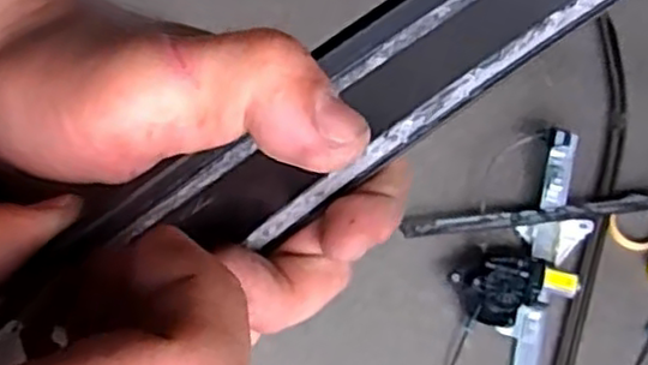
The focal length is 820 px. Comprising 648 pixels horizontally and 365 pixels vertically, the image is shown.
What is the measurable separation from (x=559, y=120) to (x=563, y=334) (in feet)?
1.237

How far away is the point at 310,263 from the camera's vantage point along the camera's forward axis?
24.6 cm

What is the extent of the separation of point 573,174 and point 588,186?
2.21 inches

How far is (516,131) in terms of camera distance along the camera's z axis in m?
1.458

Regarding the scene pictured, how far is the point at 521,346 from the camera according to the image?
4.245 feet

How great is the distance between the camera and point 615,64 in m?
1.494

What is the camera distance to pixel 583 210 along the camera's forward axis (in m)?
1.372

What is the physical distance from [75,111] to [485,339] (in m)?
1.184

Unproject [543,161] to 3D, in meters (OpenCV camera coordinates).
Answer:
(0.361, -0.038, 1.394)

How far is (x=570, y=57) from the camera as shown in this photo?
1514 mm

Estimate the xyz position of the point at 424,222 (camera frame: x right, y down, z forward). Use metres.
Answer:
(0.159, 0.063, 1.344)

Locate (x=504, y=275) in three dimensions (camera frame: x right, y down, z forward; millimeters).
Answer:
(276, 141, 1302)

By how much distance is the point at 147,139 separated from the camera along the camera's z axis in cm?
18.1

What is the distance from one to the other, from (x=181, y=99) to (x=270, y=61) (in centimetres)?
2.2

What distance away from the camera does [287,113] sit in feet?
0.584

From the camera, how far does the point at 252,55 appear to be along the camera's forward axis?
0.586ft
